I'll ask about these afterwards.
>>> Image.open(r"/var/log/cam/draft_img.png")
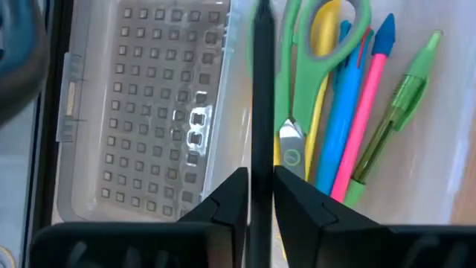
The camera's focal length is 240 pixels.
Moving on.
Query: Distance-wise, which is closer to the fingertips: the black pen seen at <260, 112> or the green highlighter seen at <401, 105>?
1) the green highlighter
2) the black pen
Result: 2
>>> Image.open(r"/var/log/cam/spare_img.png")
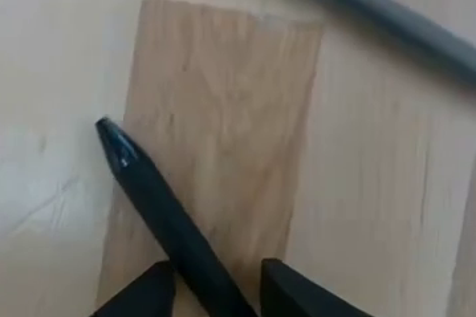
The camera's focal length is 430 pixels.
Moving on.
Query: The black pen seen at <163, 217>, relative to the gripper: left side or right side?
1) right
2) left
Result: 2
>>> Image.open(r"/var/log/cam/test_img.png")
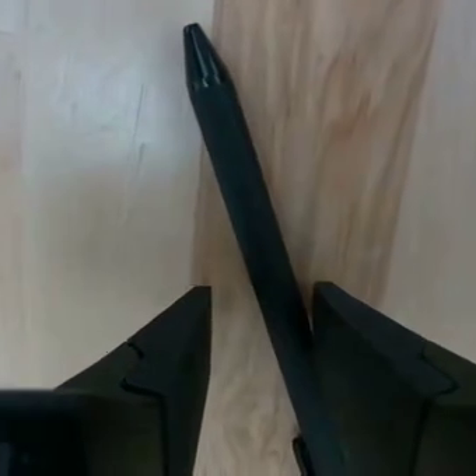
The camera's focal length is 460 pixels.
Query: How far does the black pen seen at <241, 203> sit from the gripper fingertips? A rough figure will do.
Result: 1 in
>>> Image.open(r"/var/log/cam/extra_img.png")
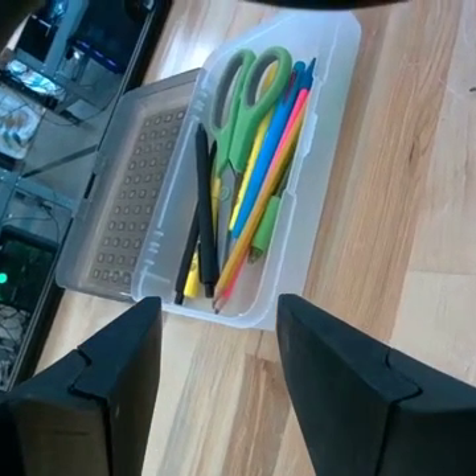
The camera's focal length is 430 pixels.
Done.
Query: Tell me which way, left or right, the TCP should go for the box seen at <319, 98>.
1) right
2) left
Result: 1
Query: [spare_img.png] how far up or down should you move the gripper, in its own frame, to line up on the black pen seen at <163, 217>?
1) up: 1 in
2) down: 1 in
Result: 1
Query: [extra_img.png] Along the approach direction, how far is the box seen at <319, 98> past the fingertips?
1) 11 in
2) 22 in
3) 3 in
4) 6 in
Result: 4
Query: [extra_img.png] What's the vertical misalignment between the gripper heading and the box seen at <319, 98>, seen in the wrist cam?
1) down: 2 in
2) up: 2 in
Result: 2
